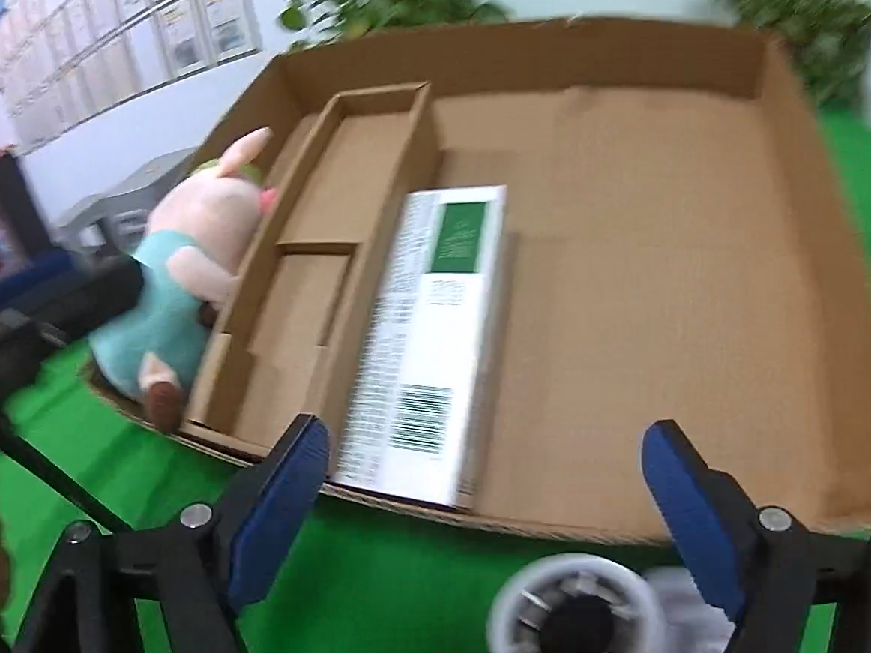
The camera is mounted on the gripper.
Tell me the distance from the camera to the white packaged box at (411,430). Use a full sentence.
The depth of the white packaged box at (411,430) is 8.2 in.

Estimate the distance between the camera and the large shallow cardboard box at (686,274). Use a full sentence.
The depth at the large shallow cardboard box at (686,274) is 10.2 in.

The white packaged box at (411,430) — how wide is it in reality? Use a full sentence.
For the white packaged box at (411,430), the width is 2.5 in.

